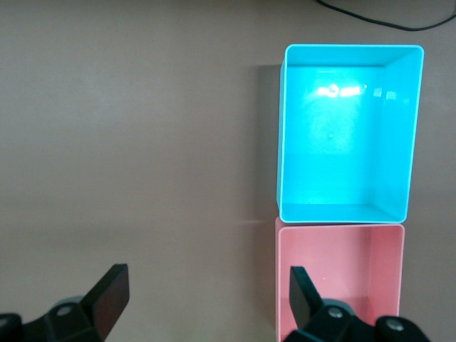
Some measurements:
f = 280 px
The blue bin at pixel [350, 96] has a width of 25cm.
